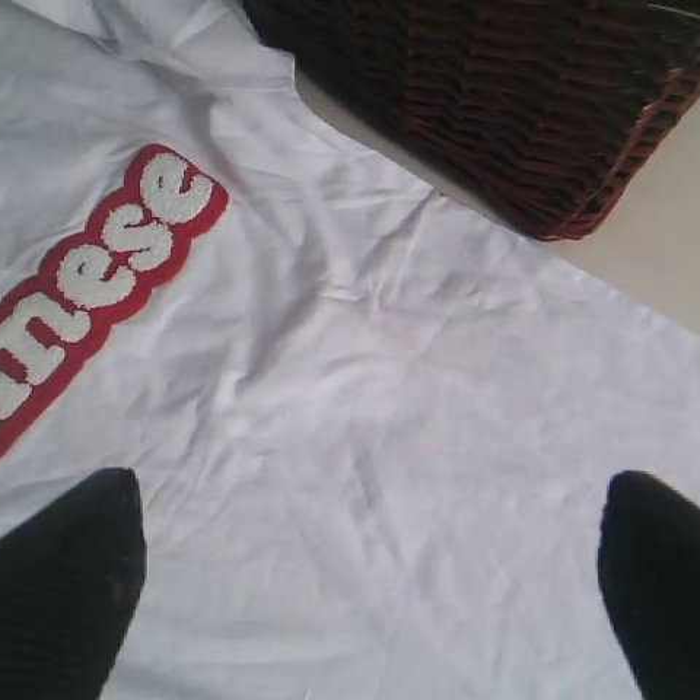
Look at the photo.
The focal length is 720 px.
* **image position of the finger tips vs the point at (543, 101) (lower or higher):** lower
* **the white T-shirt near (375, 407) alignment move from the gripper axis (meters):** right 0.006 / down 0.114
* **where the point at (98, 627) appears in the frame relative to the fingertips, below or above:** below
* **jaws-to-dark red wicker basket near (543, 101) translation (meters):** right 0.087 / up 0.050 / forward 0.260
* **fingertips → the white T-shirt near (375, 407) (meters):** 0.284
